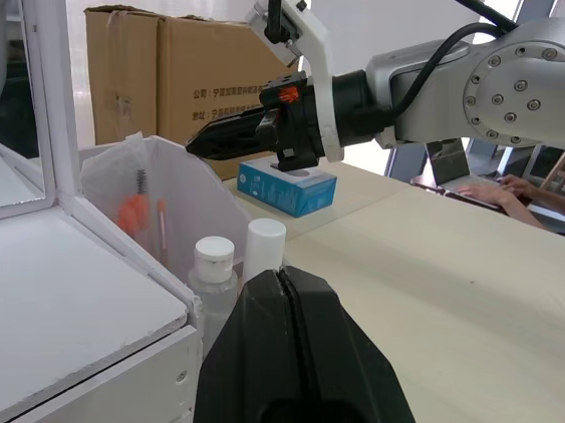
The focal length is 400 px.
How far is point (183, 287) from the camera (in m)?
0.188
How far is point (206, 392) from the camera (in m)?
0.064
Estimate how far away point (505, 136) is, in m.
0.225
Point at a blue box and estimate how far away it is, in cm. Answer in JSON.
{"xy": [298, 192], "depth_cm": 52.9}
